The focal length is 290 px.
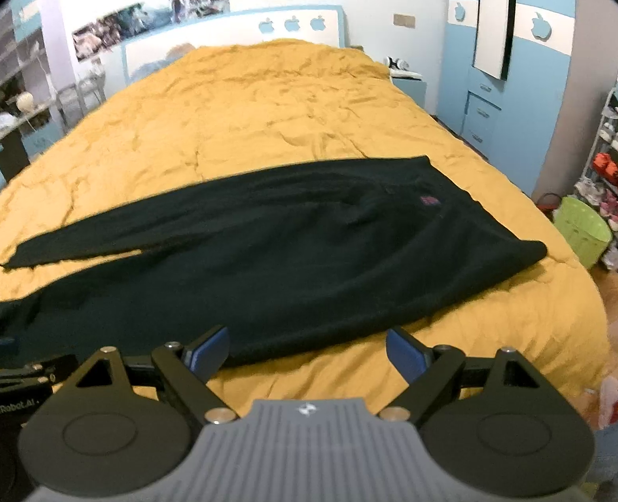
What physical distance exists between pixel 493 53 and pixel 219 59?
5.280 ft

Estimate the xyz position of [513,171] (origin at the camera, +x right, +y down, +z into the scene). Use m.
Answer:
(1.239, -0.489, 1.449)

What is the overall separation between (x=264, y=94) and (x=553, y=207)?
1.740 metres

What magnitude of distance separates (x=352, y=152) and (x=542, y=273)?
0.445 meters

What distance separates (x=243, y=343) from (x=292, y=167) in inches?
15.40

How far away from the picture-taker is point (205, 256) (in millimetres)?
362

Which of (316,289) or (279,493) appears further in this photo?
(316,289)

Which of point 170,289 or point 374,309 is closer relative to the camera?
point 374,309

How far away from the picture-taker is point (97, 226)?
1.564 feet

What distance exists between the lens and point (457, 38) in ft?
5.153

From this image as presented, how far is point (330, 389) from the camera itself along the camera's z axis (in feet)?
0.782

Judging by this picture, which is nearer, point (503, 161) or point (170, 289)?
point (170, 289)

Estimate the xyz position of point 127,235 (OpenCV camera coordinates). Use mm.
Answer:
(-307, -29, 439)

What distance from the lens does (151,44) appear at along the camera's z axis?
155.3 centimetres

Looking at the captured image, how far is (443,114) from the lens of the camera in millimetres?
2131

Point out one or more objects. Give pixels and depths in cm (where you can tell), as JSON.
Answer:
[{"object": "green basket", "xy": [581, 227]}, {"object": "bed", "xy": [273, 108], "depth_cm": 87.0}, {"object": "shoe rack", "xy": [609, 164]}]

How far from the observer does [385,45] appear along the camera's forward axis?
5.980 feet

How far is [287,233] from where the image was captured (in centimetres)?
37.8
